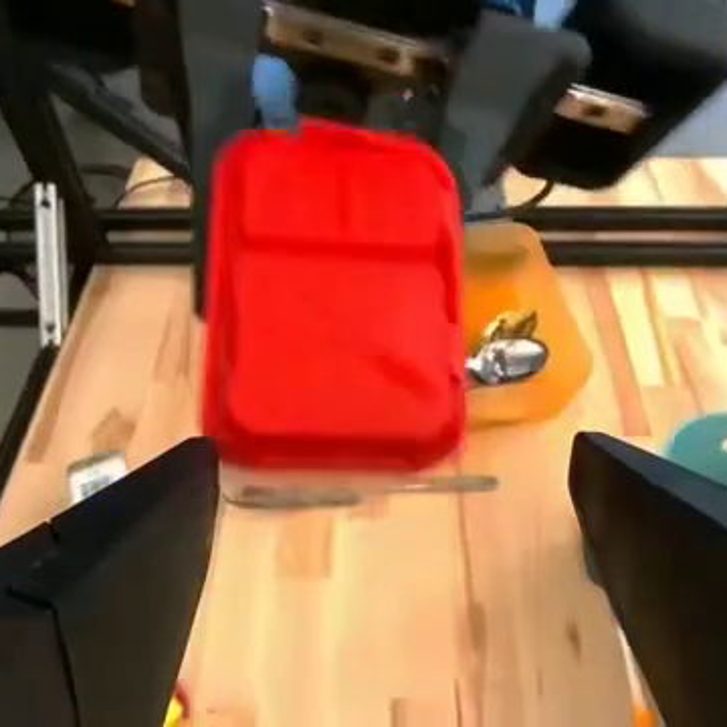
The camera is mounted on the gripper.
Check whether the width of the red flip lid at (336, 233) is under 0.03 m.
no
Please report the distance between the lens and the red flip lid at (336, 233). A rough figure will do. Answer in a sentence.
The red flip lid at (336, 233) lies at roughly 12 cm from the camera.
